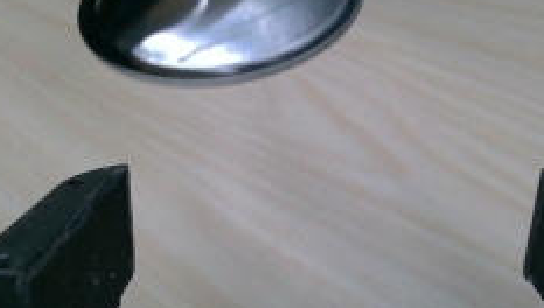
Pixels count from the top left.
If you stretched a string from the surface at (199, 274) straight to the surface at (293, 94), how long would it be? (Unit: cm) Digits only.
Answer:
8.8
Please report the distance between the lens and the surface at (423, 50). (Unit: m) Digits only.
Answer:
0.227
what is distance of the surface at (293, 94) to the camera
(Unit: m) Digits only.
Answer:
0.215
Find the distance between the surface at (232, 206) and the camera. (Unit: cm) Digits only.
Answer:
18.1
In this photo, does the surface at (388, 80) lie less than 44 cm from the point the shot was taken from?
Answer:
Yes
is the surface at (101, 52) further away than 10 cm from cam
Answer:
Yes
